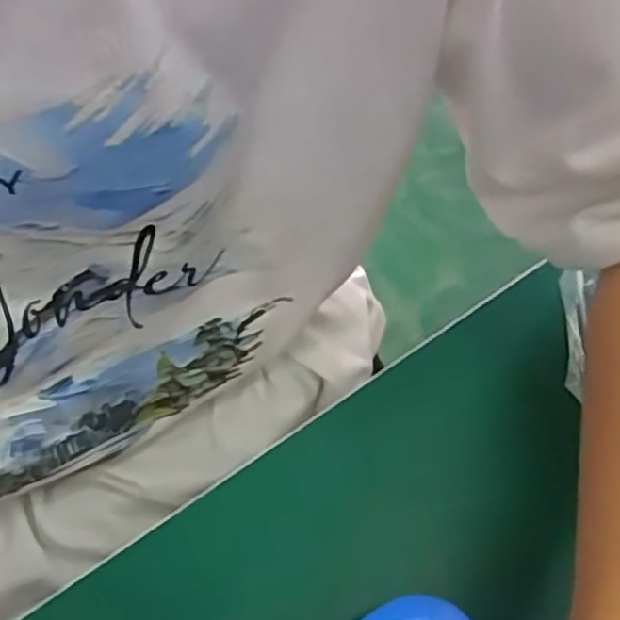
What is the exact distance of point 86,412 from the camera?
13.83 inches

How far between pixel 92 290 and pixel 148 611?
138 millimetres

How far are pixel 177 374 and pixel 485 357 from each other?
0.148m

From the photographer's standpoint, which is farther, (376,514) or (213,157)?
(376,514)

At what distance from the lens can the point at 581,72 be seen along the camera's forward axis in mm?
236

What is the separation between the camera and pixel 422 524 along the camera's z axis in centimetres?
32.8

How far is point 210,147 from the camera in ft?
0.888

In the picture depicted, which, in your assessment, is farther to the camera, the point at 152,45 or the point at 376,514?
the point at 376,514

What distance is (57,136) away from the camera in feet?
0.743

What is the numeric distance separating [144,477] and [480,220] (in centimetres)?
93.7

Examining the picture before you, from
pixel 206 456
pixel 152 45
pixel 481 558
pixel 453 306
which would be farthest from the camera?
pixel 453 306

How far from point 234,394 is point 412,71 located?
21.5cm

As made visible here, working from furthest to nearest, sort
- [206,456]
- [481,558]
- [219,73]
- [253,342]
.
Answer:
[206,456], [253,342], [481,558], [219,73]

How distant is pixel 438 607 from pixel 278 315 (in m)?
0.159

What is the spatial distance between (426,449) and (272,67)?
0.588ft

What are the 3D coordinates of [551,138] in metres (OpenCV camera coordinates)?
(0.080, -0.056, 0.256)

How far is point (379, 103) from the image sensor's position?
266 millimetres

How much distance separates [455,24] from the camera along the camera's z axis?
243 millimetres

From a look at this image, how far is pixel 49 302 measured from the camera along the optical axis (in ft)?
0.994

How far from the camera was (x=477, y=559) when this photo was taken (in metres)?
0.318

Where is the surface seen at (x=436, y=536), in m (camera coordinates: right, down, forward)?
(0.056, 0.101, 0.325)

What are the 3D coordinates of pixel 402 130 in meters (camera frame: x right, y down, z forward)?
(0.033, -0.063, 0.273)

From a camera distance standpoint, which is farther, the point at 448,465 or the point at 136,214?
the point at 448,465
